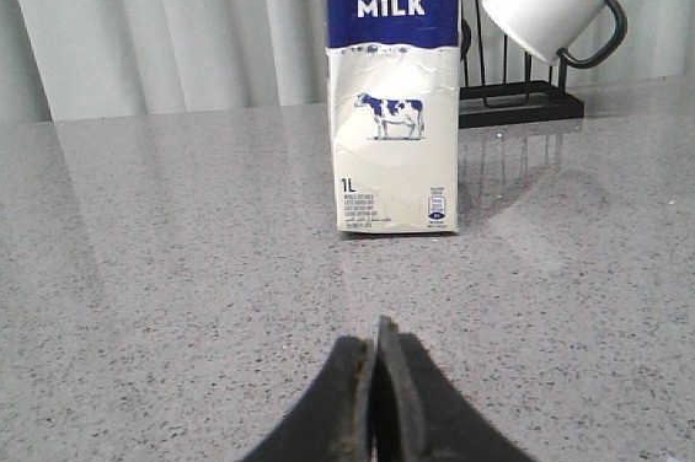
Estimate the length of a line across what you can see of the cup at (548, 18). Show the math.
Real span ≈ 11.4 cm
Endpoints: (491, 18), (625, 18)
Span in the image = 625 − 491 = 134 px
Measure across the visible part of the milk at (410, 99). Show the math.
Real span ≈ 7.0 cm
Endpoints: (328, 101), (456, 99)
Span in the image = √((456 − 328)² + (101 − 99)²) = 128 px
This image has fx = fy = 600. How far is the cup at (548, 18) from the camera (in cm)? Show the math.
Depth = focal length × real span ÷ span in the image = 600 × 11.4 ÷ 134 = 51.0 cm
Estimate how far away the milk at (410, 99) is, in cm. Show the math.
Depth = focal length × real span ÷ span in the image = 600 × 7.0 ÷ 128 = 32.8 cm
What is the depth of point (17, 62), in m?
0.739
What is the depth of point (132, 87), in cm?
75.7
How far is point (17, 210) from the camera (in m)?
0.472
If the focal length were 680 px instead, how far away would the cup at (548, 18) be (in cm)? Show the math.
Depth = focal length × real span ÷ span in the image = 680 × 11.4 ÷ 134 = 57.9 cm
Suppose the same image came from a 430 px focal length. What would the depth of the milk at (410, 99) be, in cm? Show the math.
Depth = focal length × real span ÷ span in the image = 430 × 7.0 ÷ 128 = 23.5 cm
